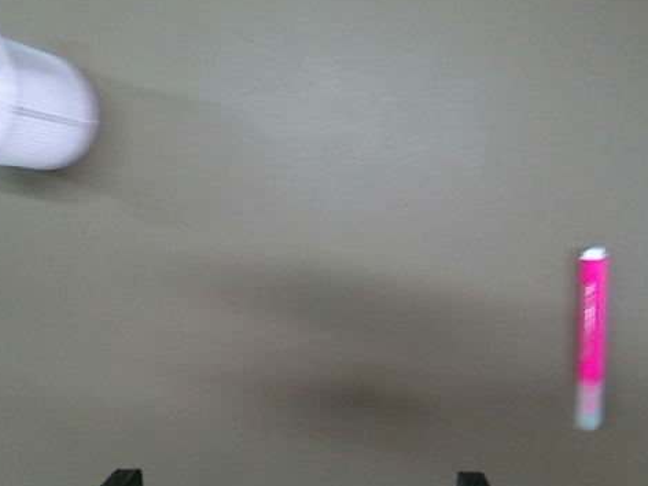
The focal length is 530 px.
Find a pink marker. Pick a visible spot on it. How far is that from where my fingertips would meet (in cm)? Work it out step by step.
Where the fingertips would meet: pixel (301, 483), depth ≈ 16.4 cm
Pink marker: pixel (595, 258), depth ≈ 37.4 cm
Ahead = object depth - fingertip depth = 37.4 - 16.4 = 21.0 cm
Right of the fingertips ≈ 19.4 cm
Down from the fingertips ≈ -7.9 cm
Total distance = sqrt(ahead^2 + right^2 + down^2) = sqrt(21.0^2 + 19.4^2 + (-7.9)^2) = 29.7 cm
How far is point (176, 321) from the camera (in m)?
0.40
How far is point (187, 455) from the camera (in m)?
0.42
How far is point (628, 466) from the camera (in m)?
0.40
